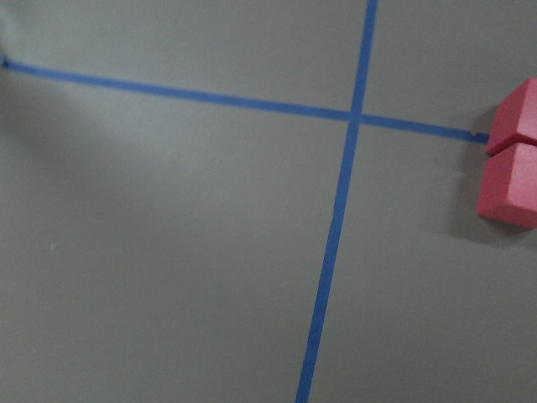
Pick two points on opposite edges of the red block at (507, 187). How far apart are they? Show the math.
Physical span ≈ 5.8 cm
Edges: (507, 149), (507, 221)
Span in the image = 221 - 149 = 72 px
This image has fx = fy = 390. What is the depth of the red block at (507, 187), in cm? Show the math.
Distance = focal length * physical span / span in the image = 390 * 5.8 / 72 = 31.4 cm
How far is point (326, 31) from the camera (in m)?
0.369
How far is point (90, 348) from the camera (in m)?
0.334
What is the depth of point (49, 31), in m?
0.391
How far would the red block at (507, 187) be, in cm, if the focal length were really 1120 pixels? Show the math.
Distance = focal length * physical span / span in the image = 1120 * 5.8 / 72 = 90.2 cm
